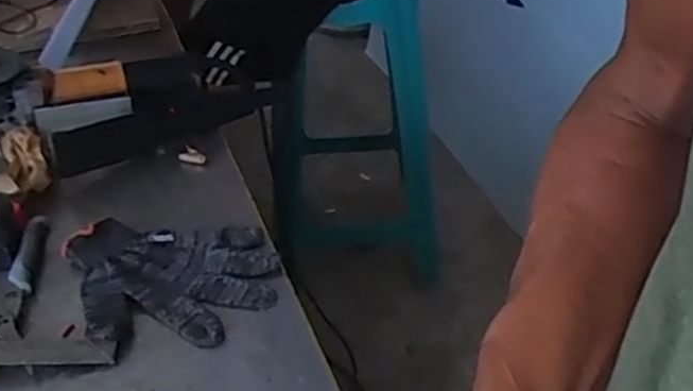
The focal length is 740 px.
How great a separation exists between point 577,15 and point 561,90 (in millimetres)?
200

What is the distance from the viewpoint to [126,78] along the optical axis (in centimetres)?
86.4

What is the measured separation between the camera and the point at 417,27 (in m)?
1.553

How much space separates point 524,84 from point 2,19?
1256 mm

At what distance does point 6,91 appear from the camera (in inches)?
31.81

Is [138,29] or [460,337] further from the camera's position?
[460,337]

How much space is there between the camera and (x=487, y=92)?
180.3 cm

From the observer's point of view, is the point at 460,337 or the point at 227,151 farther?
the point at 460,337

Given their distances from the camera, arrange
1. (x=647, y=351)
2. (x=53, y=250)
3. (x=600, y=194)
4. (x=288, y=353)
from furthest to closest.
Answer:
(x=53, y=250) → (x=288, y=353) → (x=600, y=194) → (x=647, y=351)

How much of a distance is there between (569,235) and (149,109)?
623mm

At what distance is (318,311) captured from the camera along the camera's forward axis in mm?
1538

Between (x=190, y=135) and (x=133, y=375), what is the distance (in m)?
0.335

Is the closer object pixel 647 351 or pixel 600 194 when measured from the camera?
pixel 647 351

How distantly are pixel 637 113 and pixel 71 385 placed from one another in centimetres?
46.3

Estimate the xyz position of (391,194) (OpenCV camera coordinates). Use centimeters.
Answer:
(12.3, -0.1, 204.2)

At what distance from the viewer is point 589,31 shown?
75.67 inches

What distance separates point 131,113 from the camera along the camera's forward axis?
31.72 inches

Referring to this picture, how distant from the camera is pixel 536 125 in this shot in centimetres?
193.1

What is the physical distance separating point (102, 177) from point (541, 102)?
1.396 meters

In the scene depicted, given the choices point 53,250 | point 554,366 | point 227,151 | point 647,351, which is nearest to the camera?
point 647,351

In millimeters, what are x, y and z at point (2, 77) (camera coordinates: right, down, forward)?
(-367, -126, 799)

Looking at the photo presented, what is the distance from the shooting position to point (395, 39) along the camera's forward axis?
1.515 meters

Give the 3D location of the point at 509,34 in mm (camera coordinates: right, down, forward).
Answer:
(397, -390, 1787)
